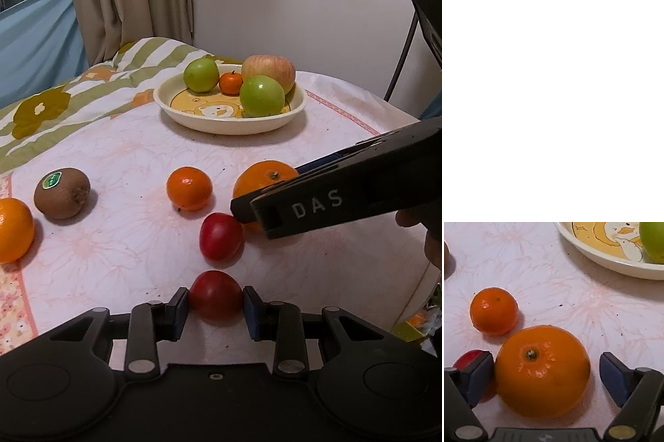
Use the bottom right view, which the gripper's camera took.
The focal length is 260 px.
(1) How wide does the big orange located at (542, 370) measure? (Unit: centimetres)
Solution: 4.9 centimetres
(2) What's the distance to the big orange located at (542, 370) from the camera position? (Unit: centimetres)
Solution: 12.0 centimetres
